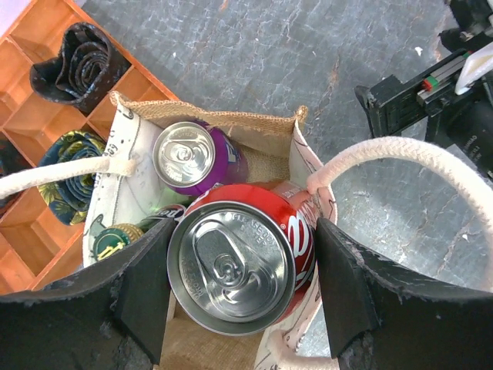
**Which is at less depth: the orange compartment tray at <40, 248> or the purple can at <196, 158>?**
Going with the purple can.

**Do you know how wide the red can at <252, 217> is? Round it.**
About 6 cm, judging by the image.

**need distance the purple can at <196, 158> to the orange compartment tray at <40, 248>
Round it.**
Roughly 28 cm.

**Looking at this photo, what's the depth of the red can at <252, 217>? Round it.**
11 cm from the camera.

